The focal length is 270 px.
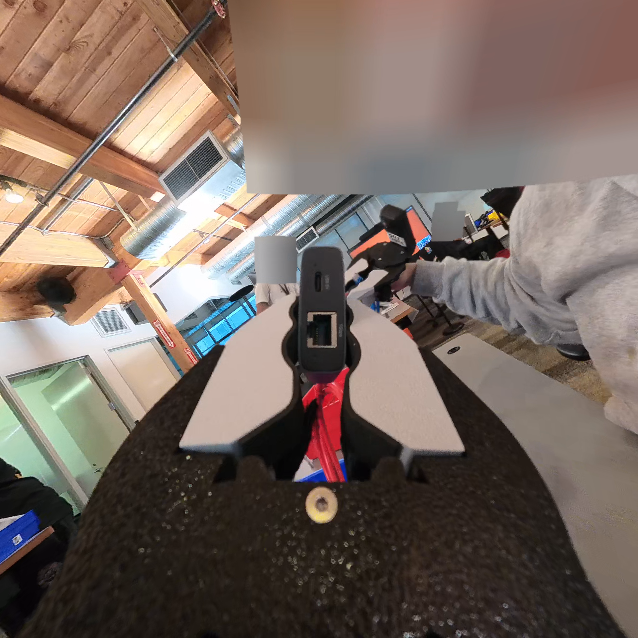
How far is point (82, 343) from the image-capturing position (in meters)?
3.944

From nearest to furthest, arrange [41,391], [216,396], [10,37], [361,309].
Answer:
[216,396], [361,309], [10,37], [41,391]

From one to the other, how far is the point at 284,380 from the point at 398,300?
2.378m

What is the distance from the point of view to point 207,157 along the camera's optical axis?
242.1 centimetres

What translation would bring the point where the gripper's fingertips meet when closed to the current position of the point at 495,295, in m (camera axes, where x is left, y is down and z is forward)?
(-0.298, -0.031, 0.310)

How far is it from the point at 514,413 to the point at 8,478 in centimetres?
223.5

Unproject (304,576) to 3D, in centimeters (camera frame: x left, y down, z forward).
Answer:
(0.2, 4.0, 4.1)

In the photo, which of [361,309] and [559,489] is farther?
[559,489]

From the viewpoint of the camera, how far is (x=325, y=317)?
107 mm

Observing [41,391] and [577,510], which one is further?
[41,391]

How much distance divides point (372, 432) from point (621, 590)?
0.874ft

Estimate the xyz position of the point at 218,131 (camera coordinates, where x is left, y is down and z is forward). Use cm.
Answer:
(118.1, -219.6, 313.4)

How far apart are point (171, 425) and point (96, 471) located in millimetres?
5742

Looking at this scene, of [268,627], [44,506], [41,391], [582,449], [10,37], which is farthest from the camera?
[41,391]

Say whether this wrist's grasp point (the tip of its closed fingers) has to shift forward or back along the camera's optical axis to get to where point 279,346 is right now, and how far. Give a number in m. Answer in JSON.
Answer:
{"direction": "back", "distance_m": 0.050}

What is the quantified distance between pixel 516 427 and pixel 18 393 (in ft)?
15.914

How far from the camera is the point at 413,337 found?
12.063 ft

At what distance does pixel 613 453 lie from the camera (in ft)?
0.838

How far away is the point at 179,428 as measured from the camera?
6.7cm

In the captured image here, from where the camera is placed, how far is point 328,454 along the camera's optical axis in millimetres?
133

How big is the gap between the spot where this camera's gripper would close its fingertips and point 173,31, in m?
2.667

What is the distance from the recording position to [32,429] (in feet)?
9.735

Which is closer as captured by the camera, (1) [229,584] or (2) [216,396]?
(1) [229,584]

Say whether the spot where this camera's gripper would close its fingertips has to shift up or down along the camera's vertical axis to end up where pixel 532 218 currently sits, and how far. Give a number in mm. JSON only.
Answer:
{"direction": "up", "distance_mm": 106}

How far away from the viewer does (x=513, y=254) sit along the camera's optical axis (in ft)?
1.188

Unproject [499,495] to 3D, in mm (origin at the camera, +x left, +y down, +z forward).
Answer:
(-37, 36, 55)

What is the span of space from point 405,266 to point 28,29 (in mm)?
2836
